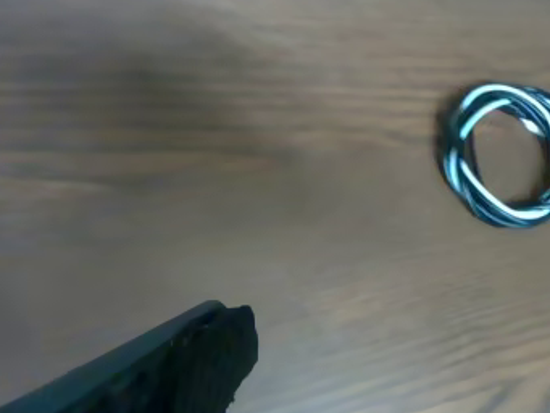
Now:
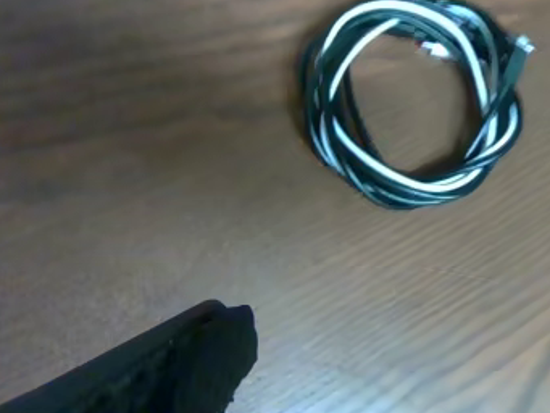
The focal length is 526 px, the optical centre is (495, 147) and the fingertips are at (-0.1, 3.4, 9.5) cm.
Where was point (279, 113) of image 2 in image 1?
[425, 143]
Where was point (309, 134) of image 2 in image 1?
[442, 161]
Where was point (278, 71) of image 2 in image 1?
[428, 117]
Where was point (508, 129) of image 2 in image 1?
out of view
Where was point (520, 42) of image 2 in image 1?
out of view
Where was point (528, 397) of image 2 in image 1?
out of view
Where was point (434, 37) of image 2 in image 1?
[532, 117]
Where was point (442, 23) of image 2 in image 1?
[539, 108]
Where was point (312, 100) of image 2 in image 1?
[449, 139]
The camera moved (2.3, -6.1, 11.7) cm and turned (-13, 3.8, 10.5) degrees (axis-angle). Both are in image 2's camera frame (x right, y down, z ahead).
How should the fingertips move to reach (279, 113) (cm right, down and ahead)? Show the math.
In image 1: (425, 143)
Lens distortion: small
With the camera's turn undone = (425, 143) rotated by (13, -3.8, -10.5) degrees = (376, 38)
Parallax in x = 376 - 279 = 97 px
Pixels from centre = 376 - 495 = -119 px
Depth = (focal length · move right - pixels from centre · move ahead) / parallax = (526 · 2.3 - (-119) · 11.7) / 97 = (1209.8 - (-1392.3)) / 97 = 2602.1 / 97 = 26.8 cm
Right of the camera = (x - centre x) · depth / focal length = (279 - 495) · 26.8 / 526 = -11.0 cm
Down from the camera = (y - centre y) · depth / focal length = (113 - 147) · 26.8 / 526 = -1.7 cm
From the fingertips = (right, down, depth) - fingertips = (-11.0, -1.7, 26.8) - (-0.1, 3.4, 9.5) = (-10.9, -5.1, 17.3) cm
If I closed now, would that point be between the fingertips? no
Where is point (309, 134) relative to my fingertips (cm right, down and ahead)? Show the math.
In image 1: (442, 161)
Lens distortion: small
With the camera's turn undone = (442, 161) rotated by (13, -3.8, -10.5) degrees = (398, 54)
Parallax in x = 398 - 309 = 89 px
Pixels from centre = 398 - 495 = -97 px
Depth = (focal length · move right - pixels from centre · move ahead) / parallax = (526 · 2.3 - (-97) · 11.7) / 89 = (1209.8 - (-1134.9)) / 89 = 2344.7 / 89 = 26.3 cm
Right of the camera = (x - centre x) · depth / focal length = (309 - 495) · 26.3 / 526 = -9.3 cm
Down from the camera = (y - centre y) · depth / focal length = (134 - 147) · 26.3 / 526 = -0.7 cm
From the fingertips = (right, down, depth) - fingertips = (-9.3, -0.7, 26.3) - (-0.1, 3.4, 9.5) = (-9.2, -4.1, 16.8) cm
If I closed now, would that point be between the fingertips? no
